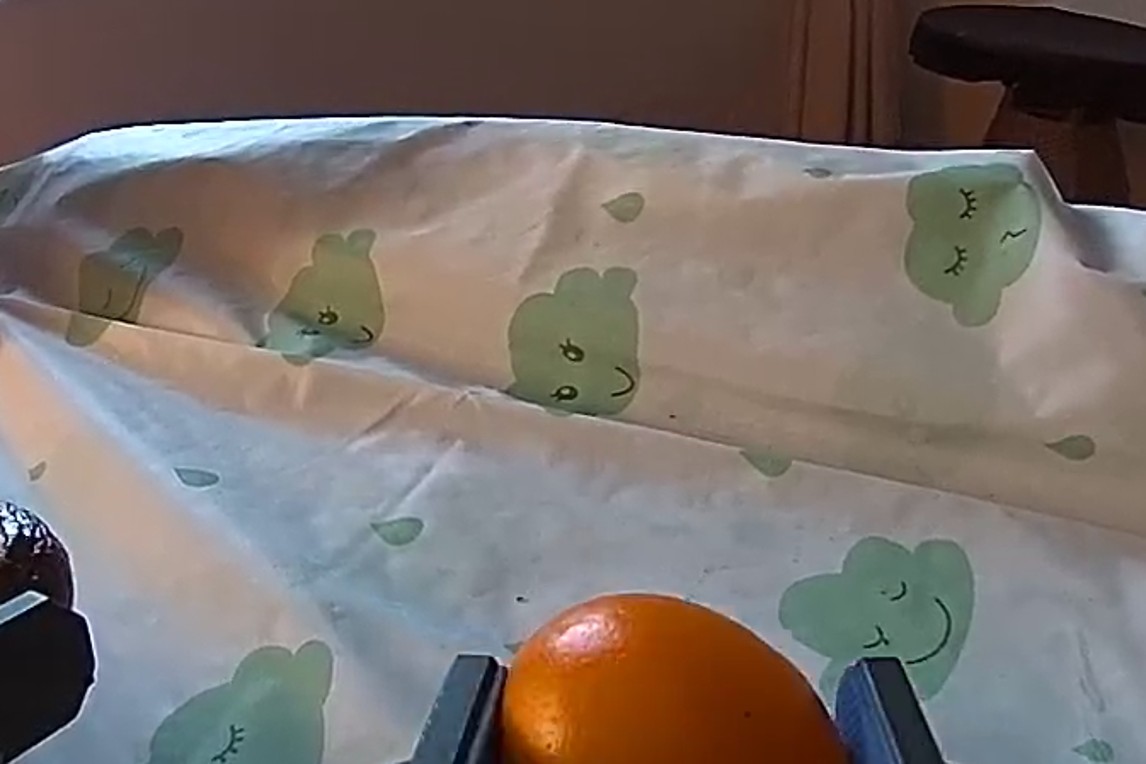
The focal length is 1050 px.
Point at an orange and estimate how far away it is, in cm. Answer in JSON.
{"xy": [670, 749], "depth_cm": 10.0}
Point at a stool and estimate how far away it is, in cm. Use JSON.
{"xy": [1077, 74], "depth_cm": 171.5}
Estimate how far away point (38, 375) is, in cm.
32.2
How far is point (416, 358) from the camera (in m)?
0.331
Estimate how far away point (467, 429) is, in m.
0.299
